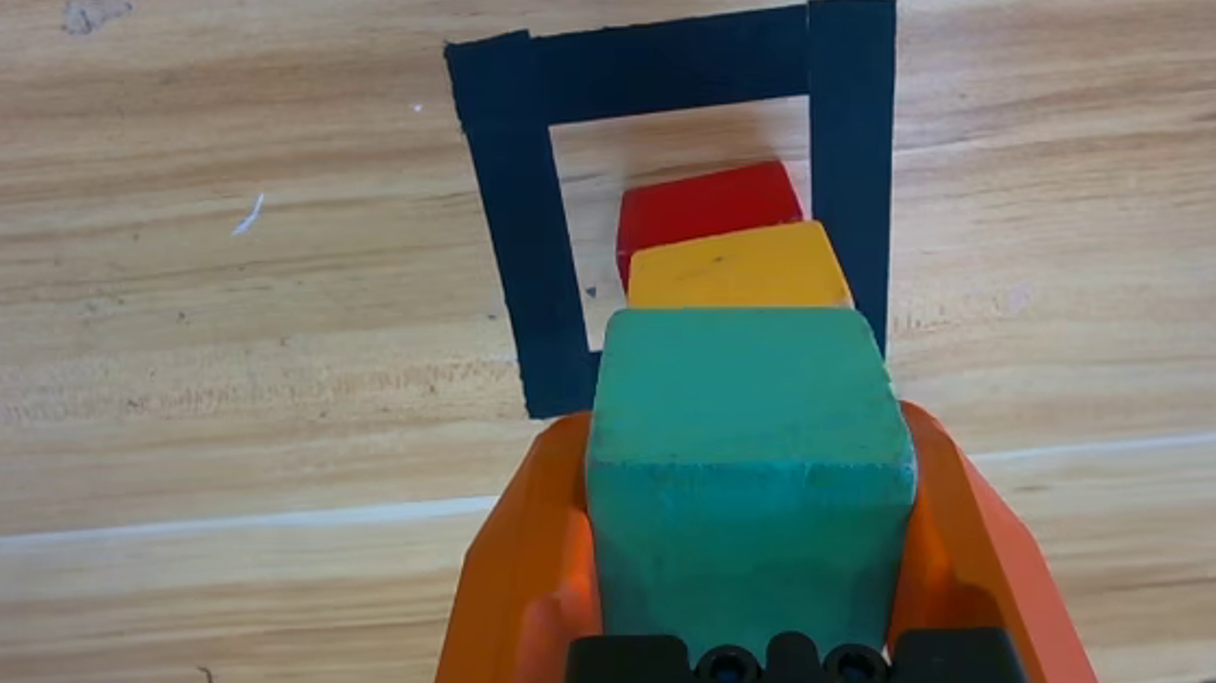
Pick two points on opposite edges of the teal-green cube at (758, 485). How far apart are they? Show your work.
Actual size ≈ 4.1 cm
Edge pixels: (588, 485), (914, 485)
Size in pixels = 914 - 588 = 326 px
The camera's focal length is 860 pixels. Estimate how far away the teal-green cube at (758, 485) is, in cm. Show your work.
Depth = focal length × actual size / size in pixels = 860 × 4.1 / 326 = 10.8 cm
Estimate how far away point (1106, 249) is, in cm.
22.2
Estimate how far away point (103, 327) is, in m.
0.233
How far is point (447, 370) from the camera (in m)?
0.241
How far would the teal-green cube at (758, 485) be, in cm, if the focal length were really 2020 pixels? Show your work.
Depth = focal length × actual size / size in pixels = 2020 × 4.1 / 326 = 25.4 cm
